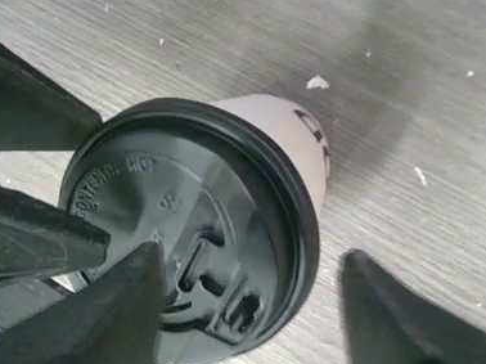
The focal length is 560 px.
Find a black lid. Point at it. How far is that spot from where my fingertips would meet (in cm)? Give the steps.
Where the fingertips would meet: pixel (250, 257), depth ≈ 14.9 cm
Black lid: pixel (183, 182), depth ≈ 16.5 cm
Forward = object depth - fingertip depth = 16.5 - 14.9 = 1.6 cm
Right of the fingertips ≈ -2.0 cm
Down from the fingertips ≈ -2.0 cm
Straight-line distance = sqrt(forward^2 + right^2 + down^2) = sqrt(1.6^2 + (-2.0)^2 + (-2.0)^2) = 3.2 cm
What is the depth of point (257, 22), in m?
0.26
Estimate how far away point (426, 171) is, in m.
0.26
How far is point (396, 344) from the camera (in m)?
0.09
